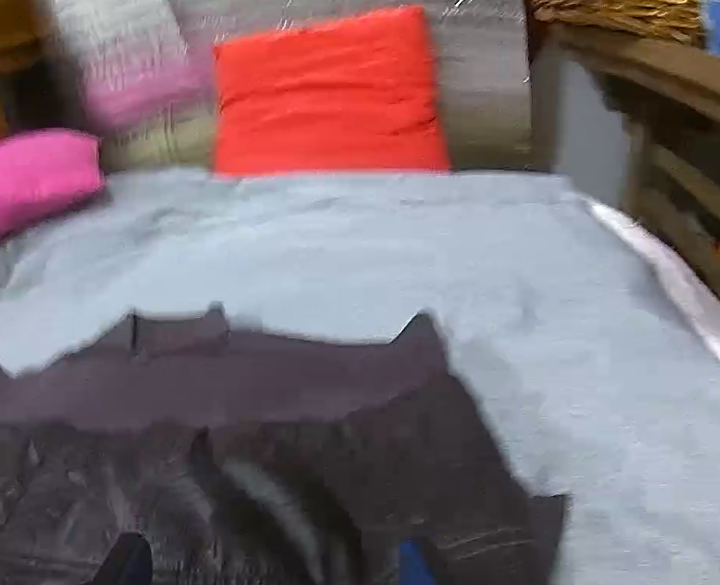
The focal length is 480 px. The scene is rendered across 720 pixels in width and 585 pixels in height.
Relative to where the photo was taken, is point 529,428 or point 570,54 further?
point 570,54

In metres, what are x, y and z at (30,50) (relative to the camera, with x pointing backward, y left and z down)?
(-0.841, 0.713, -0.641)

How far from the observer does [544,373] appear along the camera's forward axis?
340mm

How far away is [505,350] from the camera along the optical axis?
36.2 centimetres

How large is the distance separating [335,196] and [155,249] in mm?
248

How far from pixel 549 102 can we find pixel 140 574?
1015 mm

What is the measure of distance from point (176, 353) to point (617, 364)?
1.125ft

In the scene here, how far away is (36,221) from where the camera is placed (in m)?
0.597

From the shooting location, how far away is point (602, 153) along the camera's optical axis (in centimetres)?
90.9

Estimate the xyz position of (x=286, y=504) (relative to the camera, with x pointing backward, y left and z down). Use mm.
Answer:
(-205, 33, 98)

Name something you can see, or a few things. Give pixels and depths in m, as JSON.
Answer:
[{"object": "cover", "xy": [612, 364], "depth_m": 0.345}]

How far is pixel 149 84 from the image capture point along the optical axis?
0.902 m

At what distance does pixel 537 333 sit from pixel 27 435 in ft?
1.325

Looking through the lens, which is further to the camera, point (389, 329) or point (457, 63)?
point (457, 63)

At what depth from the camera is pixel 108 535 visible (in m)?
0.197

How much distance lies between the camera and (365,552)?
187mm

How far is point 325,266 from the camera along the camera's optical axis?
1.623ft

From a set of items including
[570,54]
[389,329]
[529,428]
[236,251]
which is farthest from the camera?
[570,54]
